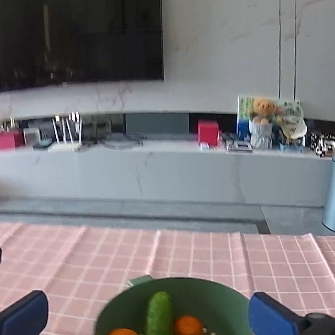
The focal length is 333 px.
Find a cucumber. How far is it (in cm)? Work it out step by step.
Location: (158, 324)
Opposite edges: (145, 327), (173, 327)
Span in the image = 173 - 145 = 28 px
Real span ≈ 3.4 cm
Depth = focal length · real span / span in the image = 333 · 3.4 / 28 = 40.4 cm
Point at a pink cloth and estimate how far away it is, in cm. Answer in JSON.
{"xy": [110, 253], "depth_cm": 65.0}
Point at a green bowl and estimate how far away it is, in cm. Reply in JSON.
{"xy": [199, 289], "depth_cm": 43.0}
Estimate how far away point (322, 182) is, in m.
1.716
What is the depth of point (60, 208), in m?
1.889
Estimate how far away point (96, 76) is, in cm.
182.0
